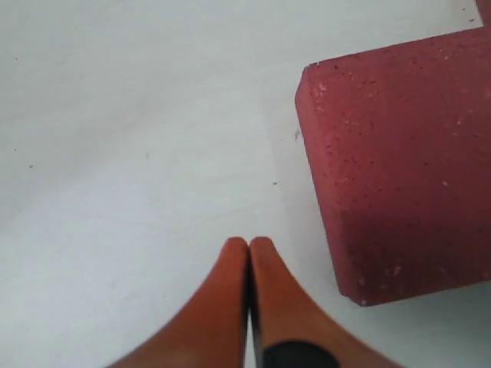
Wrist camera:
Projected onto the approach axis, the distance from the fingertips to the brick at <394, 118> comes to 8.0 cm.
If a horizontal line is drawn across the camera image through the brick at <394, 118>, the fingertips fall below it.
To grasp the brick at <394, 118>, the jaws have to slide right.
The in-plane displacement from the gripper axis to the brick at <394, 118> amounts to 7.1 cm right and 2.9 cm up.
